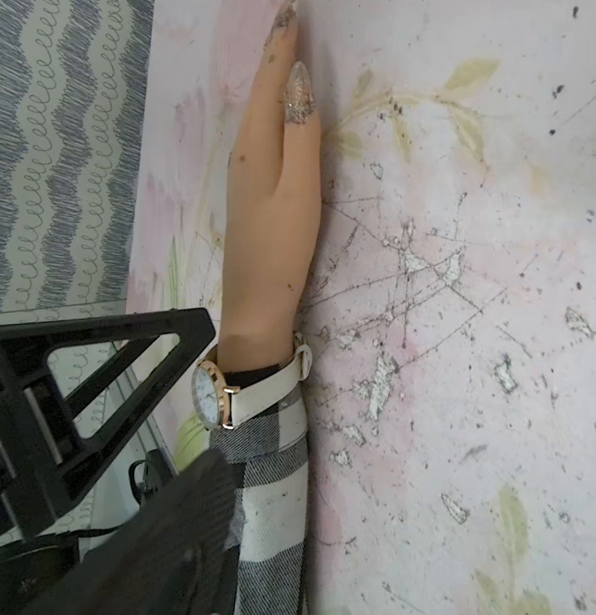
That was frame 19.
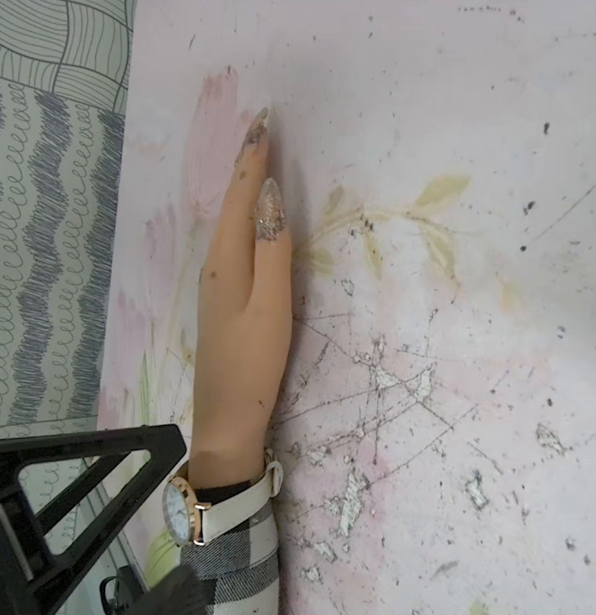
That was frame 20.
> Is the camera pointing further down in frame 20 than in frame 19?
No
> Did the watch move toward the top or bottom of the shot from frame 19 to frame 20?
Bottom
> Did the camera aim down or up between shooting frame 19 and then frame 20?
Up
